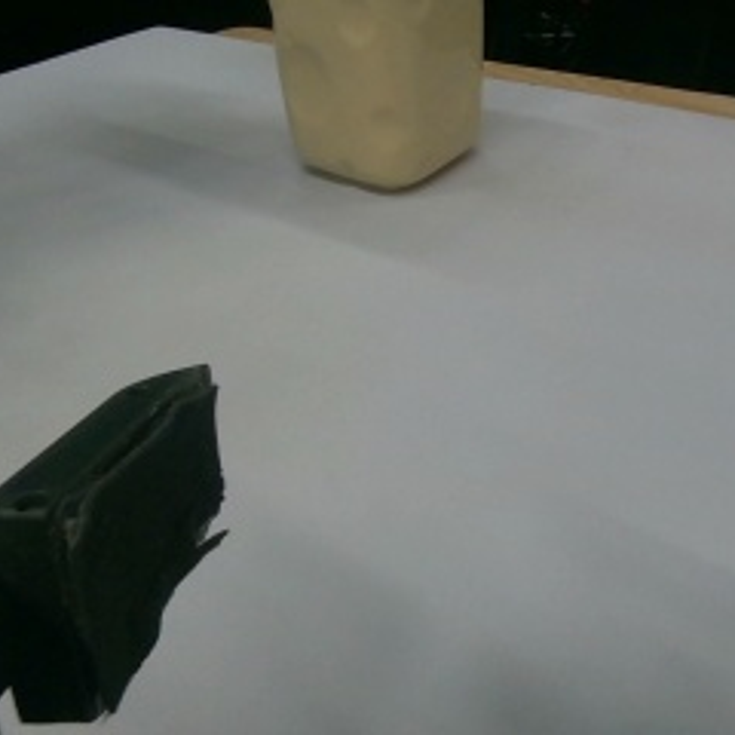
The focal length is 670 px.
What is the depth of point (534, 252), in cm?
28.6
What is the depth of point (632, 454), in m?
0.198
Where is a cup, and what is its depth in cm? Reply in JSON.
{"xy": [384, 84], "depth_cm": 29.6}
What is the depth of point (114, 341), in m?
0.252
